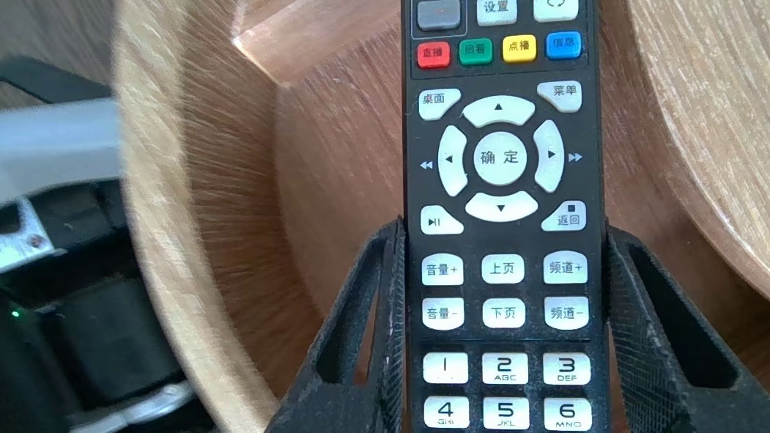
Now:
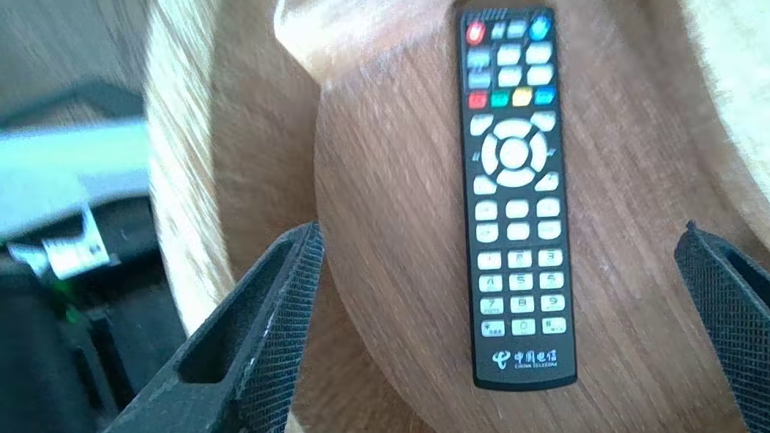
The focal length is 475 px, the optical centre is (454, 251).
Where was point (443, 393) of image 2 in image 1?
hidden
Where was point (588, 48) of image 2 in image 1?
hidden
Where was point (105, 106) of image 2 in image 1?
[33, 89]
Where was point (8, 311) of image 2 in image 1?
out of view
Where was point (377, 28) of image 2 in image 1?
[333, 27]
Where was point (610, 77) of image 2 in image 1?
hidden
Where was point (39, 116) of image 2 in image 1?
out of view
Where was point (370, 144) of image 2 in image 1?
[331, 142]
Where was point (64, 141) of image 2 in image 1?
out of view
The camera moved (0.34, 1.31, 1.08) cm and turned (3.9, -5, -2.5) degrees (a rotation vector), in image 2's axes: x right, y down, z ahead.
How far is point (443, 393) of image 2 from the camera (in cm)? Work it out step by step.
Match in image 1: hidden, so can't triangulate
Estimated depth ≈ 24.8 cm
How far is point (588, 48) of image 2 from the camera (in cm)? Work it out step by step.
Match in image 1: hidden, so can't triangulate
Estimated depth ≈ 24.3 cm
